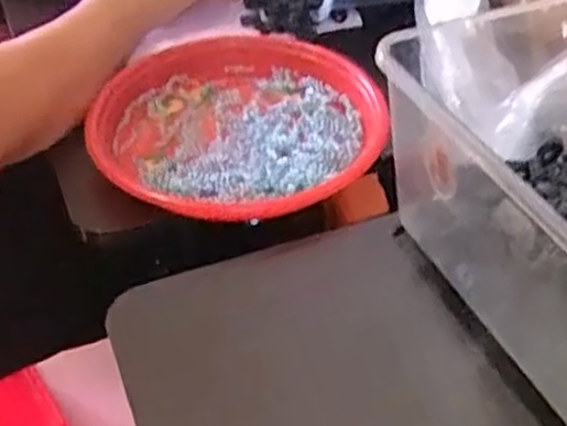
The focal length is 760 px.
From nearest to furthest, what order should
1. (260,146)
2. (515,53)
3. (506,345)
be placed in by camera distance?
(506,345) < (260,146) < (515,53)

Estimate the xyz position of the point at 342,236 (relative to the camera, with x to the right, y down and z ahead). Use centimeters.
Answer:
(4.4, 1.7, 56.2)

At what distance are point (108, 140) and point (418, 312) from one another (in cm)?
30.0

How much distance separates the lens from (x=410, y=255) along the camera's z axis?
0.552 metres

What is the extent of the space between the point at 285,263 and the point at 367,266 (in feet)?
0.192

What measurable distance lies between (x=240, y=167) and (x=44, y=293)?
296mm

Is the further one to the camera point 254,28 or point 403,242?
point 254,28

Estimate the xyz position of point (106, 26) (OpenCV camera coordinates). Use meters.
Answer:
(-0.176, -0.185, 0.758)

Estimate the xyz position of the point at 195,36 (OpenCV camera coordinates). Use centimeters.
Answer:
(-8.8, -17.5, 76.1)

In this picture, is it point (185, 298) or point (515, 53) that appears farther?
point (515, 53)

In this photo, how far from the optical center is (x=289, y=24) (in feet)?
2.566

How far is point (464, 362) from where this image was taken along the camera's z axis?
0.536 meters

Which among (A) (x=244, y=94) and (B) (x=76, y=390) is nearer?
(A) (x=244, y=94)

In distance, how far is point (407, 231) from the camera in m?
0.556

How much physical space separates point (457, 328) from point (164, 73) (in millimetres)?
356

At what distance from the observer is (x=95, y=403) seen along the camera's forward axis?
1504 millimetres

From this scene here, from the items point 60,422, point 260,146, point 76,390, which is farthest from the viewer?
point 76,390

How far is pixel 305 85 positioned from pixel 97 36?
0.216m

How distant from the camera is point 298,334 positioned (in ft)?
1.730

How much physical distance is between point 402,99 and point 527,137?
14.0 cm

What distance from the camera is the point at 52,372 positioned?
1473 mm

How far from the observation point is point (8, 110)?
2.035 ft

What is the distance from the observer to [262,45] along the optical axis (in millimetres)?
733
